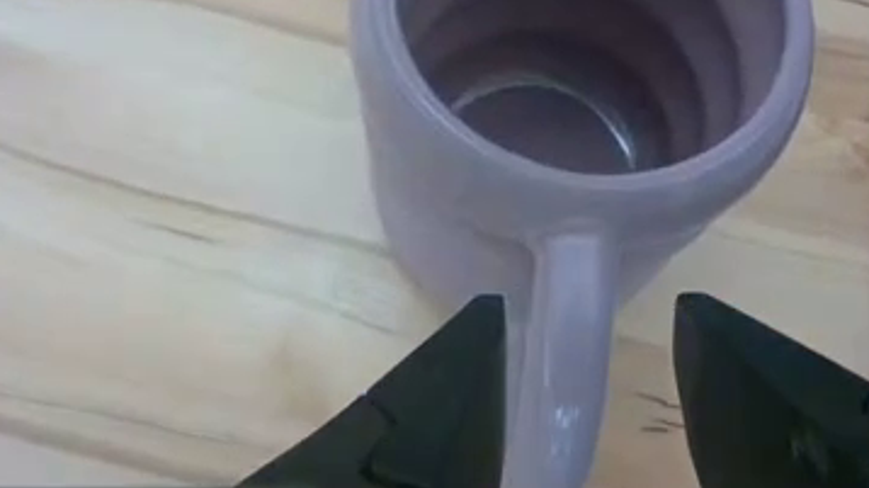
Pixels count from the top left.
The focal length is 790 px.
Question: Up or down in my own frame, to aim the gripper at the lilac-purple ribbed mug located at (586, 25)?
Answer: up

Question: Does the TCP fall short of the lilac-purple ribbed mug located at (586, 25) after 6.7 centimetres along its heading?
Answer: yep

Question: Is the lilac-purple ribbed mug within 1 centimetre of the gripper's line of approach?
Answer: nope

